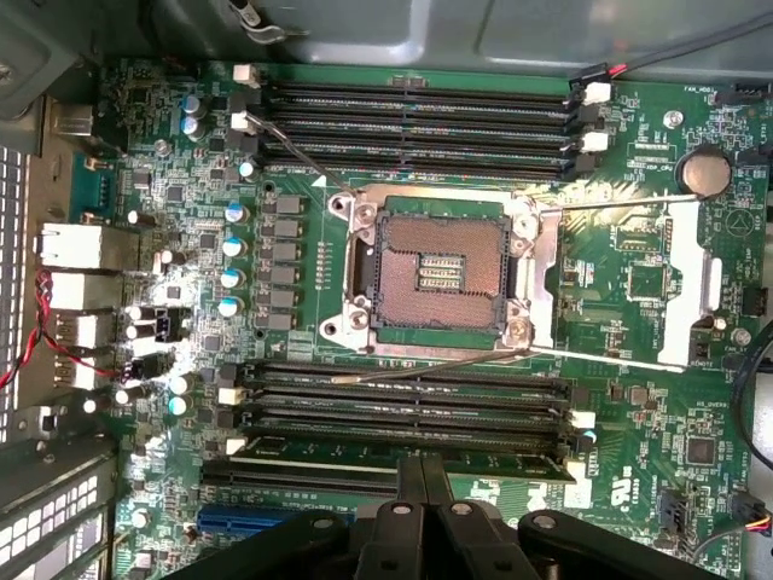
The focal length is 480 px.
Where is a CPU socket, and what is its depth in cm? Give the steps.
Pixel: (443, 280)
Endpoints: (345, 268), (544, 278)
Span in the image = √((544 - 345)² + (278 - 268)²) = 199 px
Actual span ≈ 8.6 cm
Distance = focal length × actual span / span in the image = 480 × 8.6 / 199 = 20.7 cm
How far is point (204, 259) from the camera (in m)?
0.217
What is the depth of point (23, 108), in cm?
17.1
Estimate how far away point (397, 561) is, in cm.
8.0
